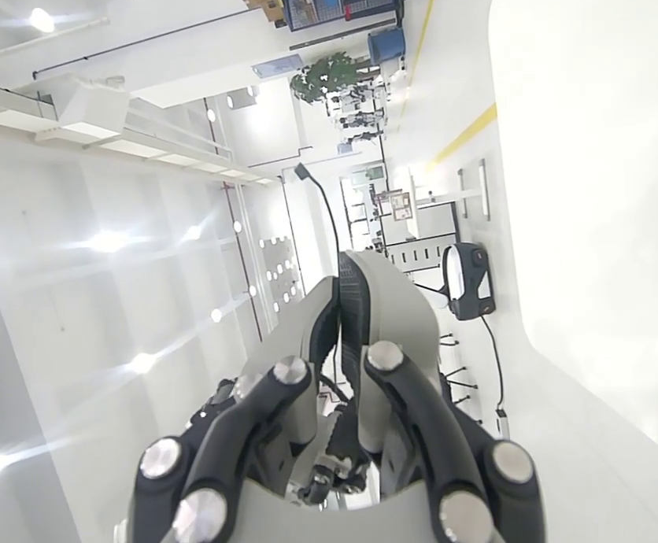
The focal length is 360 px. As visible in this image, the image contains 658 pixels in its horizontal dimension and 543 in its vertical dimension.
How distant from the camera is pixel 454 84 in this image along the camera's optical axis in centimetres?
306.5

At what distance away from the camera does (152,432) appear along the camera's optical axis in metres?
5.309

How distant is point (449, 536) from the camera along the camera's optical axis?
6.5cm

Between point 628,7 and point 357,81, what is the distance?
6728 mm

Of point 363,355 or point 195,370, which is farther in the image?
point 195,370

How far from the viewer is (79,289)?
15.269ft

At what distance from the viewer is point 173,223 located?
254.17 inches

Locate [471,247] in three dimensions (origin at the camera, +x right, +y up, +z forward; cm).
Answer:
(119.6, 20.2, 290.9)

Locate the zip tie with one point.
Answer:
(328, 208)

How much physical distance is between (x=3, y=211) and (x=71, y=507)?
3.405 metres

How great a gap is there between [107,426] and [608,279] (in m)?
5.715

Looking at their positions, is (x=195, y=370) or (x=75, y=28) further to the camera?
(x=195, y=370)

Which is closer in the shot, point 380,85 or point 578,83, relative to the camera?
point 578,83

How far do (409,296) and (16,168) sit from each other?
5.750 meters

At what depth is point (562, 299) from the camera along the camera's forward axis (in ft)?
1.553

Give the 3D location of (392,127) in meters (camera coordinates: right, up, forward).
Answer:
(1.209, 2.727, 6.600)

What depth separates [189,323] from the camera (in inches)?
252.90

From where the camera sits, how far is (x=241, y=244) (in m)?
8.189
